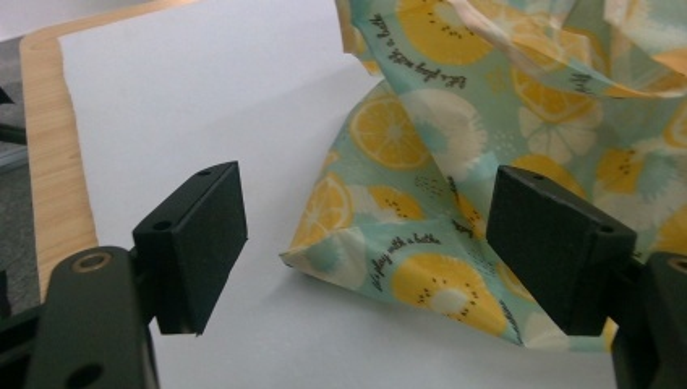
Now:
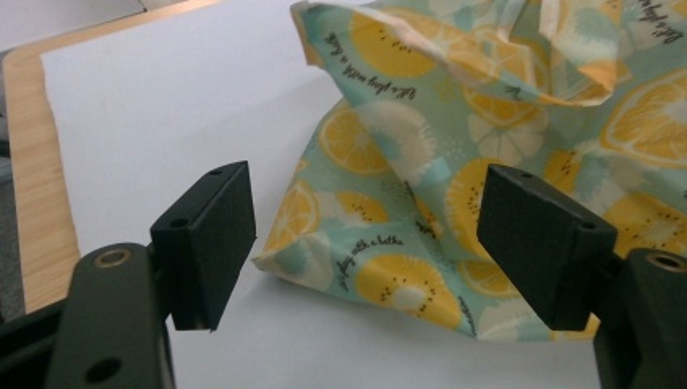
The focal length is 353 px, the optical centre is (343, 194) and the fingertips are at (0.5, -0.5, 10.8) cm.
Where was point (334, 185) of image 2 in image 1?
[367, 179]
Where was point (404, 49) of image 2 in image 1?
[454, 34]
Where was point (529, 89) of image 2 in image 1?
[599, 78]
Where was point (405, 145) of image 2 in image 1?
[453, 137]
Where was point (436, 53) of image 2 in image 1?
[499, 34]
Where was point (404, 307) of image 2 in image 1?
[444, 310]
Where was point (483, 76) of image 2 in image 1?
[549, 62]
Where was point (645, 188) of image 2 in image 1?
out of view
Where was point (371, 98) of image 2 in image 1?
[419, 85]
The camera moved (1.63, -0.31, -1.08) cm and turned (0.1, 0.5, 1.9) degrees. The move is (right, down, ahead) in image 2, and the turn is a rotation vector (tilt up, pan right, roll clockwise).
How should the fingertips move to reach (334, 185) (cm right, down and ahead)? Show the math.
Match in image 1: (367, 179)
Lens distortion: small
Without the rotation = (367, 179) rotated by (-0.1, -0.5, -1.9) degrees = (363, 179)
Disparity in x = 363 - 334 = 29 px
Pixels from centre = 363 - 343 = 20 px
Depth = (focal length * move right - pixels from centre * move ahead) / disparity = (353 * 1.63 - 20 * (-1.08)) / 29 = (575.39 - (-21.6)) / 29 = 596.99 / 29 = 20.6 cm
Right of the camera = (x - centre x) * depth / focal length = (334 - 343) * 20.6 / 353 = -0.5 cm
Down from the camera = (y - centre y) * depth / focal length = (185 - 194) * 20.6 / 353 = -0.5 cm
From the fingertips = (right, down, depth) - fingertips = (-0.5, -0.5, 20.6) - (0.5, -0.5, 10.8) = (-1.0, 0.0, 9.8) cm
Between the fingers? no
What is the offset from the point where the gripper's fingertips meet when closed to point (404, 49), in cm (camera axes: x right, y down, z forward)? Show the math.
Match in image 1: (454, 34)
Lens distortion: small
Without the rotation = (454, 34) rotated by (-0.1, -0.5, -1.9) degrees = (445, 32)
Disparity in x = 445 - 404 = 41 px
Pixels from centre = 445 - 343 = 102 px
Depth = (focal length * move right - pixels from centre * move ahead) / disparity = (353 * 1.63 - 102 * (-1.08)) / 41 = (575.39 - (-110.16)) / 41 = 685.55 / 41 = 16.7 cm
Right of the camera = (x - centre x) * depth / focal length = (404 - 343) * 16.7 / 353 = 2.9 cm
Down from the camera = (y - centre y) * depth / focal length = (49 - 194) * 16.7 / 353 = -6.9 cm
From the fingertips = (right, down, depth) - fingertips = (2.9, -6.9, 16.7) - (0.5, -0.5, 10.8) = (2.4, -6.4, 5.9) cm
Between the fingers? no
